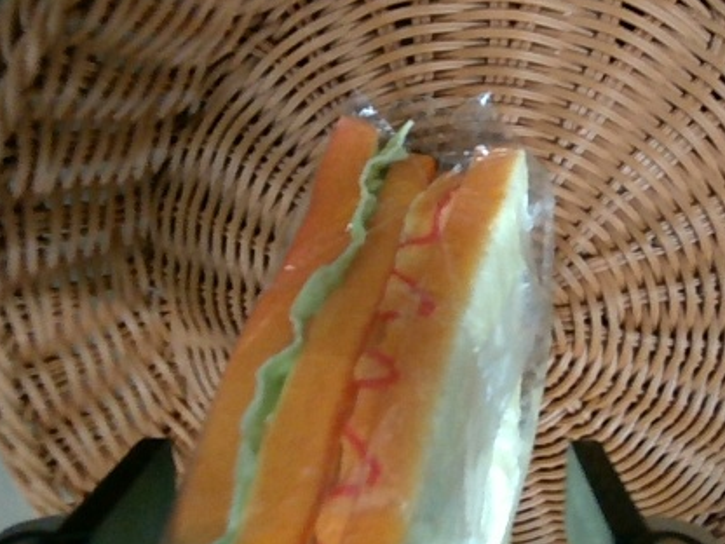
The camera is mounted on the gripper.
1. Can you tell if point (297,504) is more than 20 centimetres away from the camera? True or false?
False
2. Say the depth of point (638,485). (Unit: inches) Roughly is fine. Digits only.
9
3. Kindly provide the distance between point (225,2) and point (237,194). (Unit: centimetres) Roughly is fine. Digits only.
6
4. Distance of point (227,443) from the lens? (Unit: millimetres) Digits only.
127
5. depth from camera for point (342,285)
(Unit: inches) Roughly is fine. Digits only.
6
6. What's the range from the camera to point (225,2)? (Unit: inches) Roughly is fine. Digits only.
7
